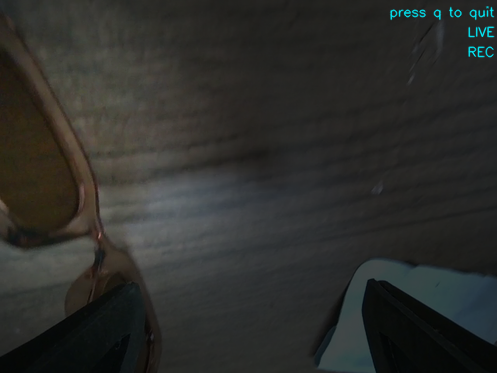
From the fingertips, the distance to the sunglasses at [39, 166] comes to 85 mm.
